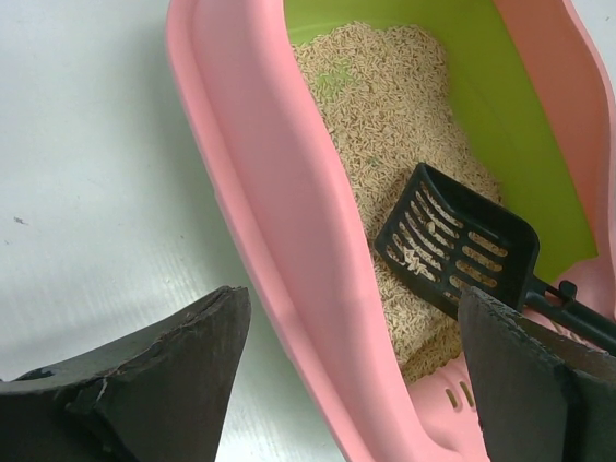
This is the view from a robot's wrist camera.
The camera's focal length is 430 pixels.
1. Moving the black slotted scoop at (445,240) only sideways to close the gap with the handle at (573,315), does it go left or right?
right
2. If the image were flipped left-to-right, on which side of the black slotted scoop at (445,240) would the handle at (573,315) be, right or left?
left
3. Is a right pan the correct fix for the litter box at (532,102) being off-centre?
yes
